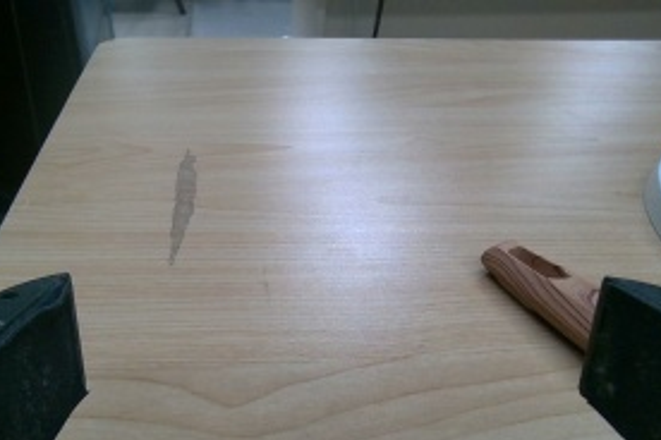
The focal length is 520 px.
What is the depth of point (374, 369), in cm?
16.2
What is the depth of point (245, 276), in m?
0.195
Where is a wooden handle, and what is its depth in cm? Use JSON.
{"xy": [552, 292], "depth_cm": 17.3}
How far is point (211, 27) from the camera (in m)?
2.720
